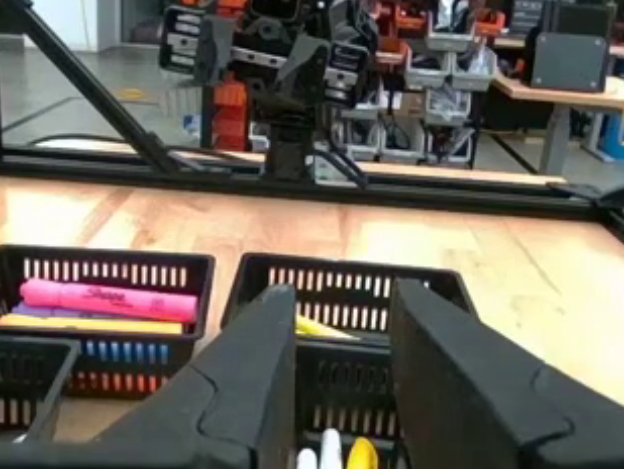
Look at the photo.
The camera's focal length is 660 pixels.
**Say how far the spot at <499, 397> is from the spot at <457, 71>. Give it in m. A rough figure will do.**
~2.21 m

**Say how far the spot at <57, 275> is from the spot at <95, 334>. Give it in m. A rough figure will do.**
~0.12 m

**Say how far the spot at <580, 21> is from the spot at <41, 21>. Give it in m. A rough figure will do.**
~1.83 m

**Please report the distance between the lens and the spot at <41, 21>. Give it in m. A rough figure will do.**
~0.68 m

